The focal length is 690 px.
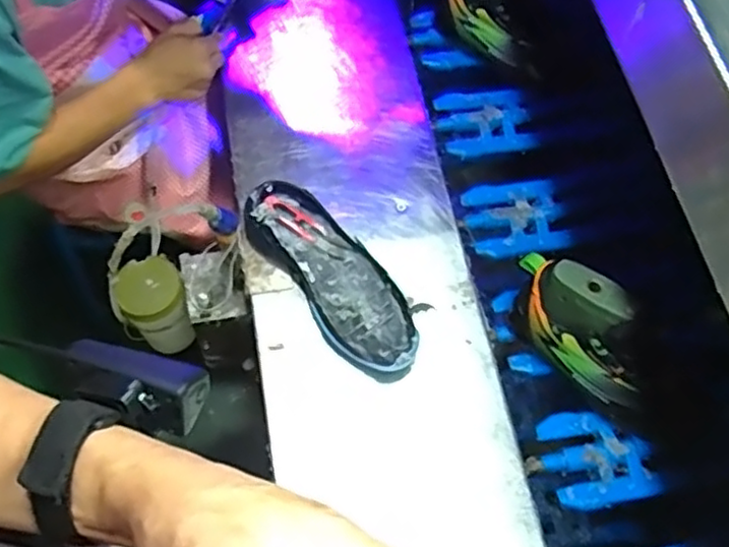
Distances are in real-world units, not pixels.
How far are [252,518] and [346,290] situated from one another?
451 millimetres

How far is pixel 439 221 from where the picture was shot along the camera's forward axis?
78.0 centimetres

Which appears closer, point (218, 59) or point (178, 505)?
point (178, 505)

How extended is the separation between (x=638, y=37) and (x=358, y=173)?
38.6 cm

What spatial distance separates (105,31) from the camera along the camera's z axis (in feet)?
2.704

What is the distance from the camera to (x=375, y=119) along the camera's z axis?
2.683 feet

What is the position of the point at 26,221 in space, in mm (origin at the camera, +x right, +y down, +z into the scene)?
(-902, -140, 1792)

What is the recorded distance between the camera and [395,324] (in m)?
0.707

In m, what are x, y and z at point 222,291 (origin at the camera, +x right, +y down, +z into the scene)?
(-0.160, 0.020, 0.765)

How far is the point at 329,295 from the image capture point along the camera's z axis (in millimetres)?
704

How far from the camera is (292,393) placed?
693 mm

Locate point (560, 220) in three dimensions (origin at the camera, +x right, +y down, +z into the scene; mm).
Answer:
(234, -64, 832)

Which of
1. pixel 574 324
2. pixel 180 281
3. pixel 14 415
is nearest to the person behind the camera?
pixel 14 415

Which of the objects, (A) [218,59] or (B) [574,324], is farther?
(A) [218,59]

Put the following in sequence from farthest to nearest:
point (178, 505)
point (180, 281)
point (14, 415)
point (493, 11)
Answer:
point (493, 11), point (180, 281), point (14, 415), point (178, 505)

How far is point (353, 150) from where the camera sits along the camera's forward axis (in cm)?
80.3

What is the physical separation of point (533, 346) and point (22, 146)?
589mm

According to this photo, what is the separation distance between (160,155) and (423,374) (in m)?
0.464

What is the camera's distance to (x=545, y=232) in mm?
825

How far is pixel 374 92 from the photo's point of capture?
841 mm

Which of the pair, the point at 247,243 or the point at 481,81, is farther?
the point at 481,81

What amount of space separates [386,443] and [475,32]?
0.532 m

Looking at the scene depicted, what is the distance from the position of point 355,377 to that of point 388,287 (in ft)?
0.330
